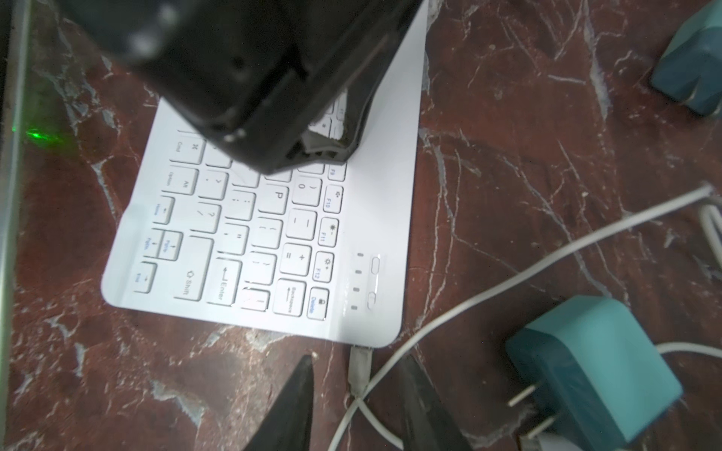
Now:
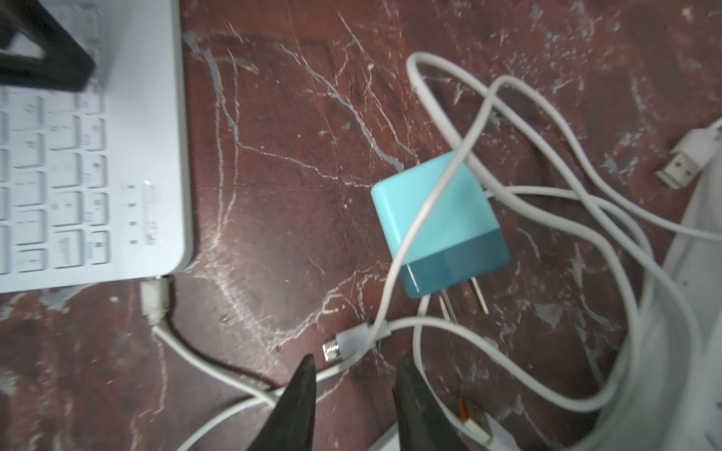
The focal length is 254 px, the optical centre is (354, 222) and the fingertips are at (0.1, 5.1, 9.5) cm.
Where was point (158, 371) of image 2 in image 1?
[344, 442]
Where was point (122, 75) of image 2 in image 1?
[367, 153]
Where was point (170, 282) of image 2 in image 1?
[371, 353]
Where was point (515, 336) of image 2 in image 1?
out of view
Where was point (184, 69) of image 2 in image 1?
[415, 159]
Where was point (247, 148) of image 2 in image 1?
[462, 241]
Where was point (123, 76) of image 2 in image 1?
[368, 154]
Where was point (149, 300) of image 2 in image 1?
[359, 369]
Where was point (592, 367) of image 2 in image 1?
out of view
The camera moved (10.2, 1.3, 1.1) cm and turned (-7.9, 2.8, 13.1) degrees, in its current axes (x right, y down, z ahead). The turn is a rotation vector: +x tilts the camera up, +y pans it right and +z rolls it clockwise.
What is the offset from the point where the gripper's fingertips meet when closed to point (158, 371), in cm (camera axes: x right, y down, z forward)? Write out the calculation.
Match in image 1: (344, 442)
Lens distortion: small
With the camera's turn undone = (344, 442) rotated by (7.9, -2.8, -13.1) degrees = (375, 385)
Parallax in x = 375 - 158 = 217 px
Pixels from centre = 375 - 354 = 21 px
Depth = (focal length × move right - pixels from centre × move ahead) / parallax = (254 × 10.2 - 21 × 1.1) / 217 = (2590.8 - 23.1) / 217 = 2567.7 / 217 = 11.8 cm
Right of the camera ≈ -9.1 cm
Down from the camera ≈ 6.5 cm
Offset = (right, down, depth) - fingertips = (-9.1, 6.5, 11.8) - (0.1, 5.1, 9.5) = (-9.2, 1.4, 2.3) cm
Between the fingers? no
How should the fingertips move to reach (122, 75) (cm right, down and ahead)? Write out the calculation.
Match in image 1: (367, 153)
Lens distortion: small
With the camera's turn undone = (367, 153) rotated by (7.9, -2.8, -13.1) degrees = (334, 114)
Parallax in x = 334 - 122 = 212 px
Pixels from centre = 334 - 354 = -20 px
Depth = (focal length × move right - pixels from centre × move ahead) / parallax = (254 × 10.2 - (-20) × 1.1) / 212 = (2590.8 - (-22)) / 212 = 2612.8 / 212 = 12.3 cm
Right of the camera ≈ -11.3 cm
Down from the camera ≈ -6.6 cm
Offset = (right, down, depth) - fingertips = (-11.3, -6.6, 12.3) - (0.1, 5.1, 9.5) = (-11.4, -11.7, 2.8) cm
Between the fingers? no
